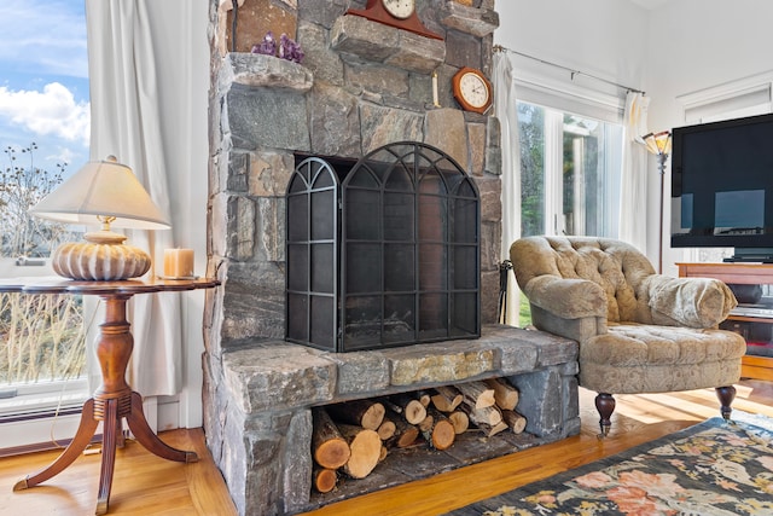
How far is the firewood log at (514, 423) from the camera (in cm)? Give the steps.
Endpoints: (504, 421), (527, 421)
True size: about 9.9 cm
Apparent size = 527 - 504 = 23 px
Focal length: about 480 px
Depth = focal length * true size / apparent size = 480 * 9.9 / 23 = 206.6 cm
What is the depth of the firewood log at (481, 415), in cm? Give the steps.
Endpoints: (463, 410), (501, 414)
True size: about 16.4 cm
Apparent size = sqrt((501 - 463)^2 + (414 - 410)^2) = 38 px
Depth = focal length * true size / apparent size = 480 * 16.4 / 38 = 207.2 cm
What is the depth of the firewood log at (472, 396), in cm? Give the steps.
Endpoints: (458, 390), (494, 390)
True size: about 15.4 cm
Apparent size = 494 - 458 = 36 px
Depth = focal length * true size / apparent size = 480 * 15.4 / 36 = 205.3 cm
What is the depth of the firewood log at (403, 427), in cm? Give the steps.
Endpoints: (400, 414), (400, 448)
True size: about 13.6 cm
Apparent size = 448 - 414 = 34 px
Depth = focal length * true size / apparent size = 480 * 13.6 / 34 = 192.0 cm
